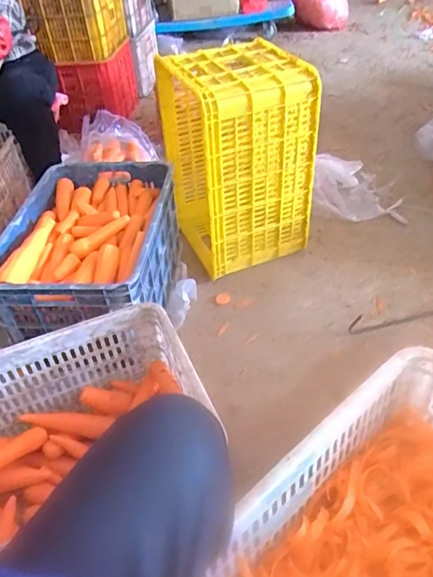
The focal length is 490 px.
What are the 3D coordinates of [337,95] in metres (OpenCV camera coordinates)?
(0.536, -0.855, 2.176)

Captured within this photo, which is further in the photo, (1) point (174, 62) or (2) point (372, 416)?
(1) point (174, 62)

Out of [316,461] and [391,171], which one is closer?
[316,461]

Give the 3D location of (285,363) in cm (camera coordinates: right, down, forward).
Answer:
(16.0, 17.5, 114.5)

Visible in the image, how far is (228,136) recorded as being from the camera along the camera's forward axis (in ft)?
3.667

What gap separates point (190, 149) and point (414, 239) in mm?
722

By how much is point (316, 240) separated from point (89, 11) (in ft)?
3.997

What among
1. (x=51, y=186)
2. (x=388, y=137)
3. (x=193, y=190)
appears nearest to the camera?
(x=51, y=186)

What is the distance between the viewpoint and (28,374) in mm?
905

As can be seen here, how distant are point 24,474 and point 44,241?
545 millimetres

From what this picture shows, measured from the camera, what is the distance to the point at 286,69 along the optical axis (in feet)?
3.781

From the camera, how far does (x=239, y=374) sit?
1132 millimetres

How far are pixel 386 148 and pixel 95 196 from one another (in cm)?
114.7

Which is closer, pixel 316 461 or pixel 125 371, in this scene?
pixel 316 461

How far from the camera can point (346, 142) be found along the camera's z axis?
1.873m

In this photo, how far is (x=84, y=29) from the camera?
1.885 meters

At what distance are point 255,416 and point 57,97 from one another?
1333 mm

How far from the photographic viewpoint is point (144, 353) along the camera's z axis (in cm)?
99.5

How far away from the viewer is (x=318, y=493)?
732 mm

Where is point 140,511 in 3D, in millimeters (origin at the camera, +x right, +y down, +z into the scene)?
(-64, 189, 416)

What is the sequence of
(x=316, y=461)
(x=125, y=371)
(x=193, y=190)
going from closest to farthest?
(x=316, y=461)
(x=125, y=371)
(x=193, y=190)

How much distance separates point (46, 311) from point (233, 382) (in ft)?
1.449

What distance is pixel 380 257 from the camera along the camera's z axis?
1418 mm
